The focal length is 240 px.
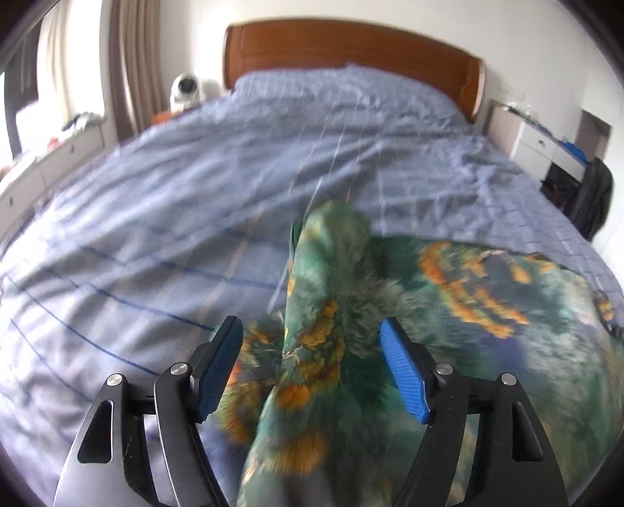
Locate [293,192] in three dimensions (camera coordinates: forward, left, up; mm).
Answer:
(317, 22, 89)

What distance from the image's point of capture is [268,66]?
3.971 ft

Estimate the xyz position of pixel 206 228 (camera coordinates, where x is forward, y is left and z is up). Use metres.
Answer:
(0.253, 0.117, 0.034)

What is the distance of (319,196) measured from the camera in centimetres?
31.0

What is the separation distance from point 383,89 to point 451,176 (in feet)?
2.902

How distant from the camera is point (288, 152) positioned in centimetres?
44.5

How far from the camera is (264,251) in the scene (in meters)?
0.242

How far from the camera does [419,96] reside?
0.991 m

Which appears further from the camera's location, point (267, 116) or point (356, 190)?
point (267, 116)

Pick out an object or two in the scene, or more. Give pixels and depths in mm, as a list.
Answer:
- small round white fan (183, 88): 1310 mm

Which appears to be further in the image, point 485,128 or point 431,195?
point 485,128

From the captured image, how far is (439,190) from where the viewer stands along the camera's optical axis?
1.343 feet

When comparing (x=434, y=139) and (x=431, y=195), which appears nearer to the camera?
(x=431, y=195)

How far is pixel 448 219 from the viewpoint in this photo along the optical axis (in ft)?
1.126

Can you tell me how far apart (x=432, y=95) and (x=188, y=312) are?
1.499 metres

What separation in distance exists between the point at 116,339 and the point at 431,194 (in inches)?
19.73

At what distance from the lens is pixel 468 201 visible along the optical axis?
393 millimetres

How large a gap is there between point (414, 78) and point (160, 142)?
1514mm
